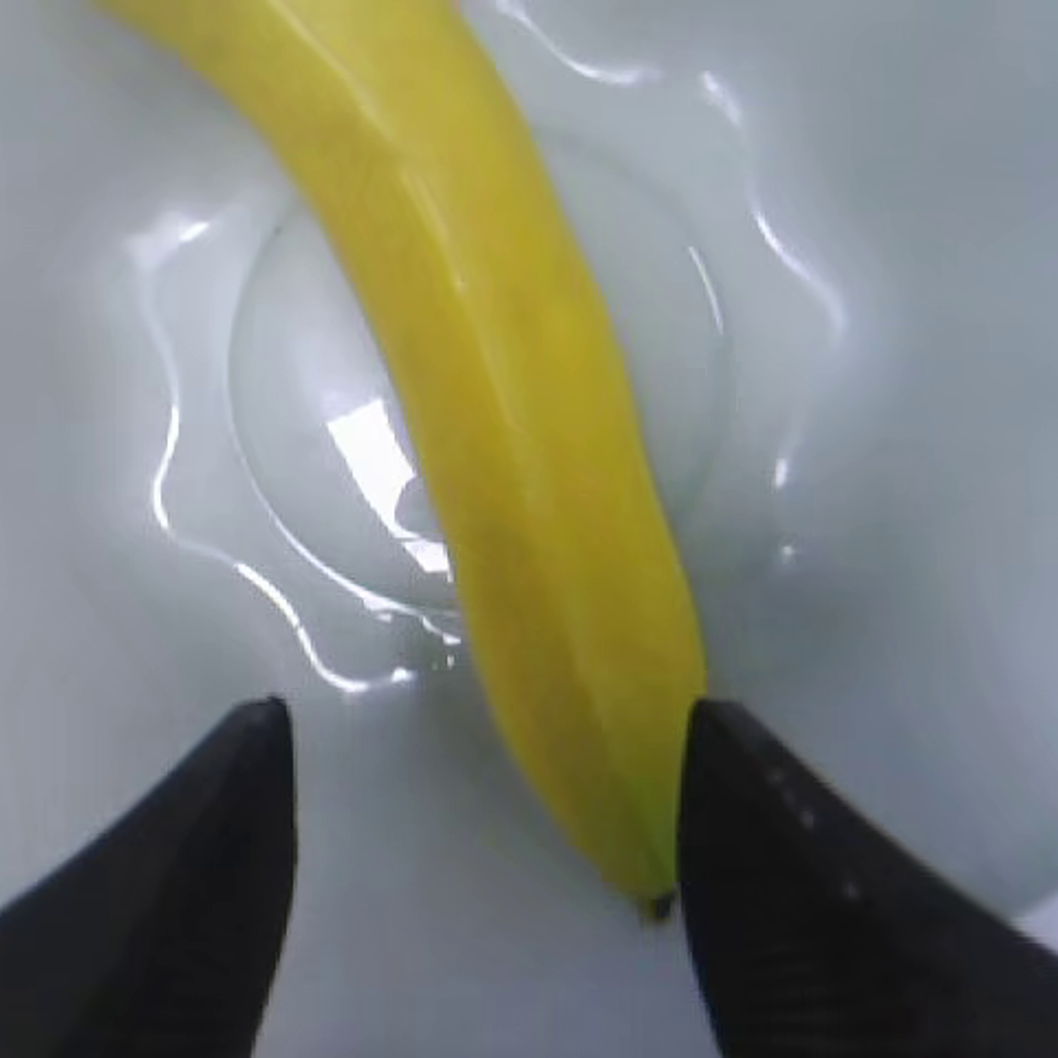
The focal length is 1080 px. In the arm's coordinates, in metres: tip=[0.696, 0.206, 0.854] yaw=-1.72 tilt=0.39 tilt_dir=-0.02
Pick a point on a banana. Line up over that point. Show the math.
Banana: at (375, 98)
Going straight down, the gripper lands at: (494, 731)
Offset right in the picture ≈ -0.016 m
Offset up in the picture ≈ 0.090 m
Picture right, in the arm's axes = (cos(yaw), sin(yaw)) = (cos(-1.72), sin(-1.72)) = (-0.149, -0.989)
Picture up, in the arm's axes = (-sin(yaw), cos(yaw)) = (0.989, -0.149)
Move = offset right × picture right + offset up × picture up = -0.016 × (-0.149, -0.989) + 0.090 × (0.989, -0.149) = (0.091, 0.002) m
New position = tip + move = (0.696, 0.206) + (0.091, 0.002) = (0.787, 0.208) m
Distance to move = √(0.091² + 0.002²) = 0.091 m
Lined up already (within 0.02 m)? 0.091 ≥ 0.02, so no
